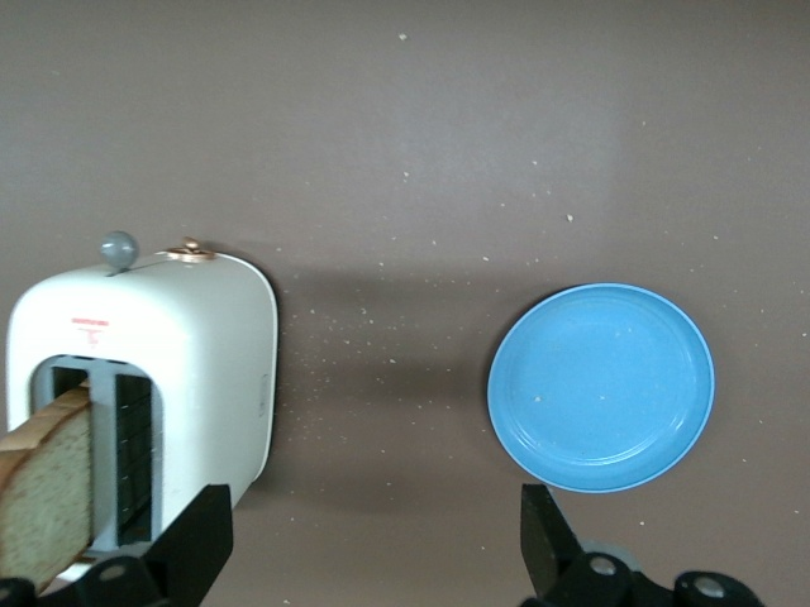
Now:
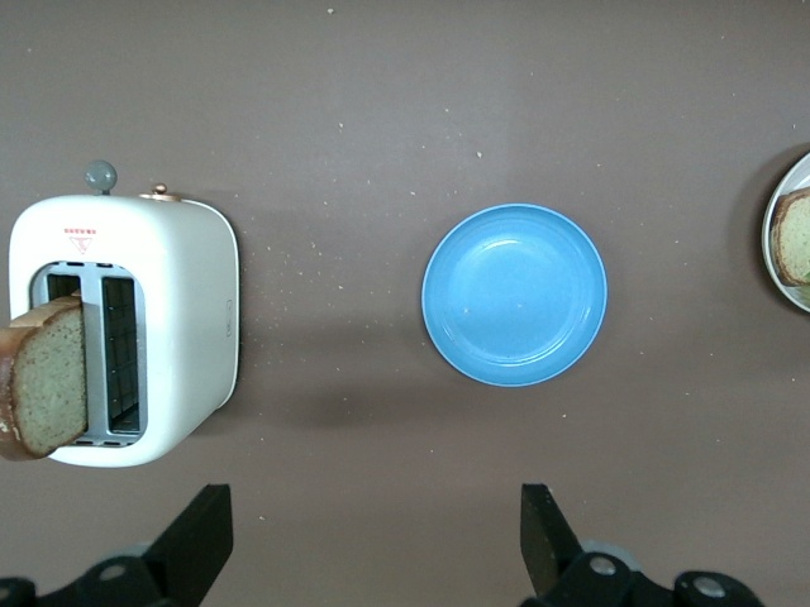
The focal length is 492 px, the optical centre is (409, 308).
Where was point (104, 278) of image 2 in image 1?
[116, 376]
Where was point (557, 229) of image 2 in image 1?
[658, 314]
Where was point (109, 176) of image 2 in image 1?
[128, 249]
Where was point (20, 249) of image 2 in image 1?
[21, 340]
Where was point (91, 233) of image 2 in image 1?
[103, 325]
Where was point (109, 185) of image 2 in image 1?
[128, 261]
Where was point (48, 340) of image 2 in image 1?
[45, 461]
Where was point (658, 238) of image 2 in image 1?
[781, 328]
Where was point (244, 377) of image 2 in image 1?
[277, 451]
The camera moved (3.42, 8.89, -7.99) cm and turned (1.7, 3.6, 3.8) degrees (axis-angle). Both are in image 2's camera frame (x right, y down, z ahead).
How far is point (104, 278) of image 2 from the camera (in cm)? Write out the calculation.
Same point in image 1: (116, 376)
Lens distortion: small
With the camera's turn undone = (116, 376) rotated by (-1.7, -3.6, -3.8) degrees = (77, 415)
Disparity in y = 415 - 278 = 137 px
Pixels from centre = 415 - 308 = 107 px
Depth = (focal length * move down - pixels from centre * move ahead) / disparity = (492 * 8.89 - 107 * (-7.99)) / 137 = (4373.88 - (-854.93)) / 137 = 5228.81 / 137 = 38.2 cm
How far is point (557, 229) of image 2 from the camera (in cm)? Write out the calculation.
Same point in image 1: (658, 314)
Lens distortion: small
With the camera's turn undone = (658, 314) rotated by (-1.7, -3.6, -3.8) degrees = (621, 313)
Disparity in y = 313 - 229 = 84 px
Pixels from centre = 313 - 308 = 5 px
Depth = (focal length * move down - pixels from centre * move ahead) / disparity = (492 * 8.89 - 5 * (-7.99)) / 84 = (4373.88 - (-39.95)) / 84 = 4413.83 / 84 = 52.5 cm
